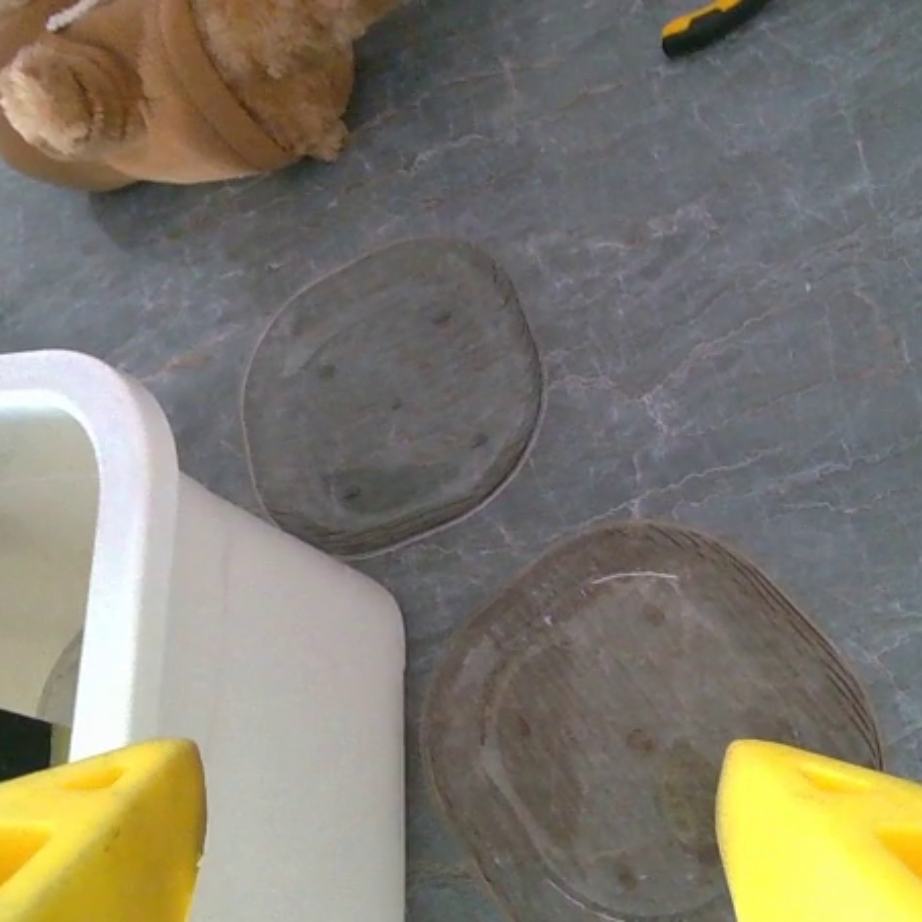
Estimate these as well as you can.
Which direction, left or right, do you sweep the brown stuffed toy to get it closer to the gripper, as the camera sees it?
right
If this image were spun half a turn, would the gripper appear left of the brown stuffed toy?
yes
